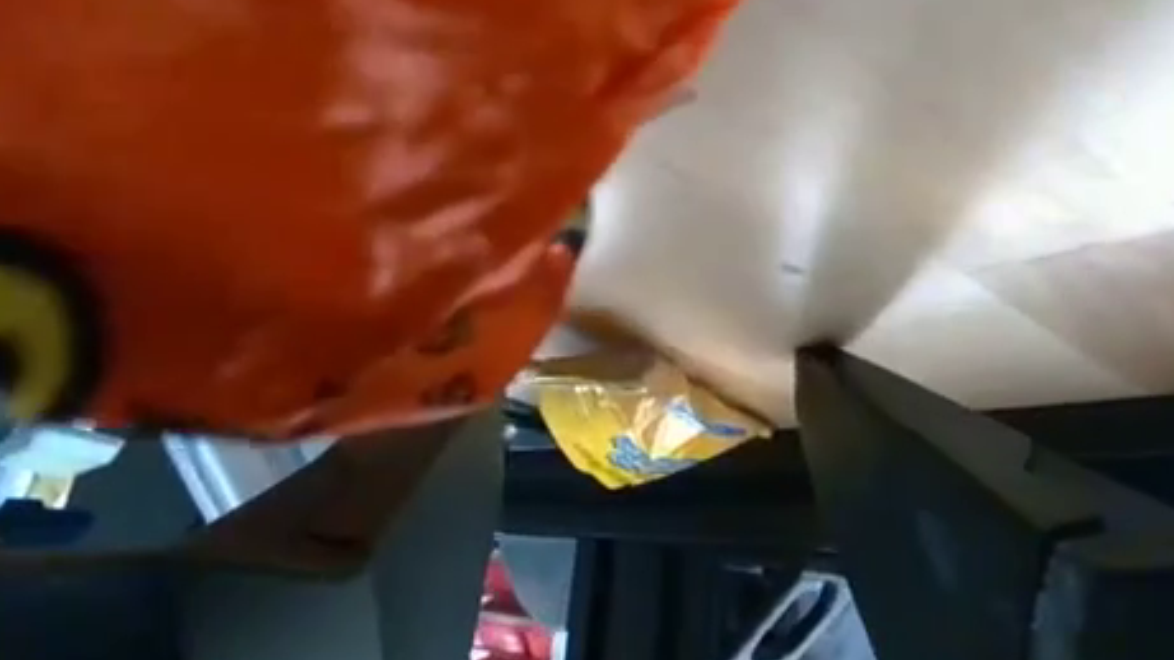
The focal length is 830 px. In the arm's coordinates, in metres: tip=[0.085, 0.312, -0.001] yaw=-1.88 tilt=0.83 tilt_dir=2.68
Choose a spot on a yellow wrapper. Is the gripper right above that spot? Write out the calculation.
Yellow wrapper: pixel (640, 426)
Going straight down, the gripper lands at: (675, 377)
Error right in the picture: about -0.004 m
Error up in the picture: about -0.008 m
Picture right, in the arm's axes = (cos(yaw), sin(yaw)) = (cos(-1.88), sin(-1.88)) = (-0.304, -0.953)
Picture up, in the arm's axes = (-sin(yaw), cos(yaw)) = (0.953, -0.304)
Move = error right * picture right + error up * picture up = -0.004 * (-0.304, -0.953) + (-0.008) * (0.953, -0.304) = (-0.006, 0.006) m
Target = tip + move = (0.085, 0.312) + (-0.006, 0.006) = (0.079, 0.318) m
Length of the move = sqrt((-0.006)^2 + 0.006^2) = 0.008 m
Lined up (within 0.02 m)? 0.008 < 0.02, so yes
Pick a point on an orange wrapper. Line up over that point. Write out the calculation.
Orange wrapper: pixel (273, 82)
Going straight down, the gripper lands at: (675, 377)
Error right in the picture: about -0.025 m
Error up in the picture: about 0.074 m
Picture right, in the arm's axes = (cos(yaw), sin(yaw)) = (cos(-1.88), sin(-1.88)) = (-0.304, -0.953)
Picture up, in the arm's axes = (-sin(yaw), cos(yaw)) = (0.953, -0.304)
Move = error right * picture right + error up * picture up = -0.025 * (-0.304, -0.953) + 0.074 * (0.953, -0.304) = (0.078, 0.001) m
Target = tip + move = (0.085, 0.312) + (0.078, 0.001) = (0.163, 0.313) m
Length of the move = sqrt(0.078^2 + 0.001^2) = 0.078 m
Already lined up (within 0.02 m)? 0.078 >= 0.02, so no
